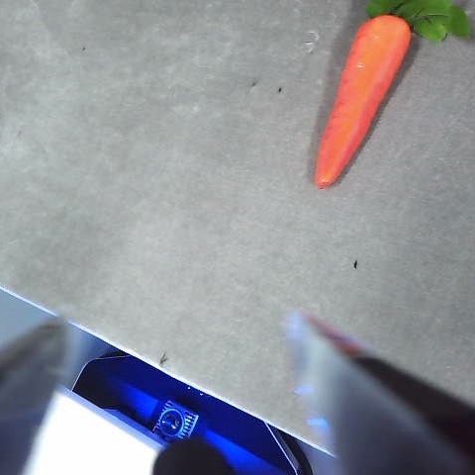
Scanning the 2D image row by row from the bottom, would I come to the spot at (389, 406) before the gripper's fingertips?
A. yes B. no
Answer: A
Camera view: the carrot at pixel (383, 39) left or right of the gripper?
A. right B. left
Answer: A
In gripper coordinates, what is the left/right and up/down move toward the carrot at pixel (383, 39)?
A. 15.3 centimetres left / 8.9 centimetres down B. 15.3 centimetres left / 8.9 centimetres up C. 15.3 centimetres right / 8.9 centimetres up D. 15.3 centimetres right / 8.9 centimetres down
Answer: C
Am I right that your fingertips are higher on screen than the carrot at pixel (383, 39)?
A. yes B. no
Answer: B
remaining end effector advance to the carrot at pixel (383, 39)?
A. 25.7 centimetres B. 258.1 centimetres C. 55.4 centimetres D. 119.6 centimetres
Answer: A
